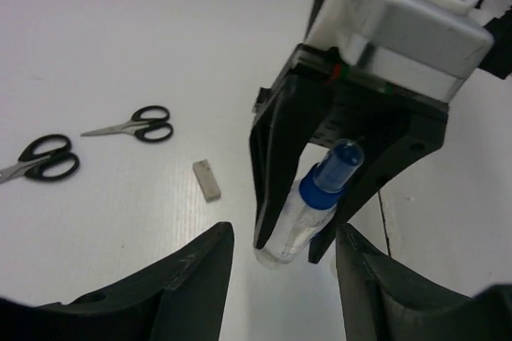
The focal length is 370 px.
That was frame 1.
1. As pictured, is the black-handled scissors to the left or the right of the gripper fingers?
left
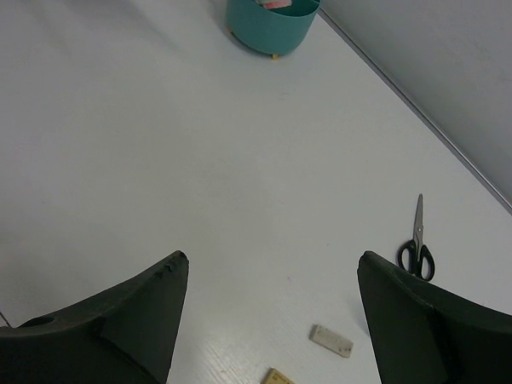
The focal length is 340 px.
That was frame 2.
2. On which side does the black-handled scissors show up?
right
